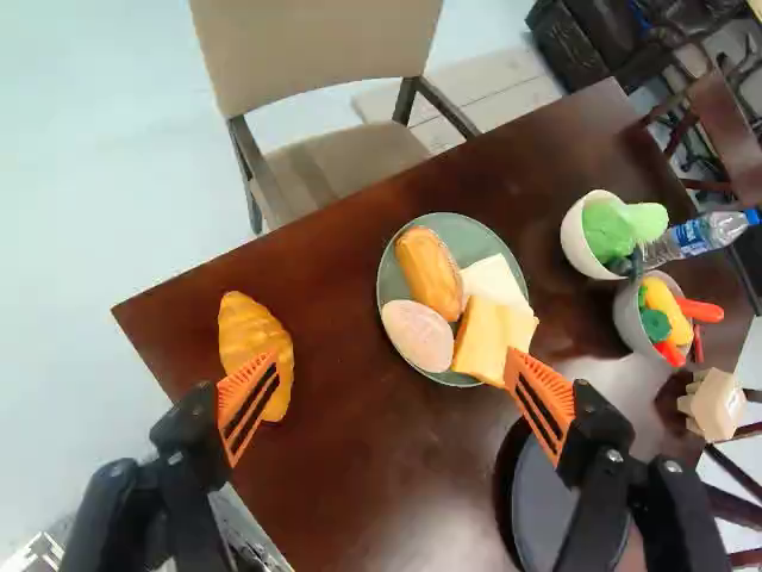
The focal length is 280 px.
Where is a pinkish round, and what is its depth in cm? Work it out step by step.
Pixel: (417, 336)
Opposite edges: (388, 302), (449, 364)
Apparent size = sqrt((449 - 388)**2 + (364 - 302)**2) = 87 px
True size ~ 11.0 cm
Distance from the camera = focal length * true size / apparent size = 280 * 11.0 / 87 = 35.4 cm
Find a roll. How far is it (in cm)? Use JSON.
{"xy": [429, 271], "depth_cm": 36.4}
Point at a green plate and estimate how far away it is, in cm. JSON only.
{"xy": [455, 230], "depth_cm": 44.9}
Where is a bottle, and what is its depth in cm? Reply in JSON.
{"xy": [693, 235], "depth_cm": 49.7}
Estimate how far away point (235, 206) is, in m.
1.070
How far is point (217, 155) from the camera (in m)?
1.087
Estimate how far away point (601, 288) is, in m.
0.563
